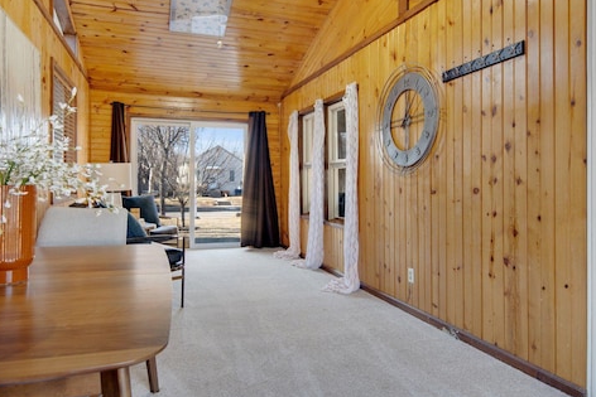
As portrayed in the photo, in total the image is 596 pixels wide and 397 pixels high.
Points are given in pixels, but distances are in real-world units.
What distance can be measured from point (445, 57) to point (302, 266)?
3.01 m

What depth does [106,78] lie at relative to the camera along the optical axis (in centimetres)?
560

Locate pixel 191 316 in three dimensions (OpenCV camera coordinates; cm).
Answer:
(-83, 91, 325)

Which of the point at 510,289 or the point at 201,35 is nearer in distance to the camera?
the point at 510,289

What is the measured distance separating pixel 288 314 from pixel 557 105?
2.33 meters

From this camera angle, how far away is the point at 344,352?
2643 mm

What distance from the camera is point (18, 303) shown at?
1.12 m

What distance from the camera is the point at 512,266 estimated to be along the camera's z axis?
2463 millimetres

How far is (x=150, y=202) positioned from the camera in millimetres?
5368

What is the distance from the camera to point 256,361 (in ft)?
8.26

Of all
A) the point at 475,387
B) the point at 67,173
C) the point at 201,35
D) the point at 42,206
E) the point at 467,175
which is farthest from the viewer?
the point at 201,35

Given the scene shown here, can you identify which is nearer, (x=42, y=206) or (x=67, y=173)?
(x=67, y=173)

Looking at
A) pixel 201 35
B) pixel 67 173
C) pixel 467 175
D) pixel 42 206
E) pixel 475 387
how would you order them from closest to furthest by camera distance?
1. pixel 67 173
2. pixel 475 387
3. pixel 467 175
4. pixel 42 206
5. pixel 201 35

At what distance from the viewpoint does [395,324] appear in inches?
124

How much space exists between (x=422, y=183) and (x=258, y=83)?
3.64 meters

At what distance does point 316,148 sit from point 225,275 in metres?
1.83

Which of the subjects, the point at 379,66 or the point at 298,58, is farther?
the point at 298,58

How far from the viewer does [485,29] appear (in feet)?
8.44

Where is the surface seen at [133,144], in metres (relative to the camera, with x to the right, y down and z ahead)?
(-2.40, -0.80, 5.96)

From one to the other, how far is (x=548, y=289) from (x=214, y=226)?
501 cm

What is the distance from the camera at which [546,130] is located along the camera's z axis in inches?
87.1

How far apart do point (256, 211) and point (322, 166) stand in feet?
5.87

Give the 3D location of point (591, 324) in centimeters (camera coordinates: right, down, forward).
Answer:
(139, 59, 205)
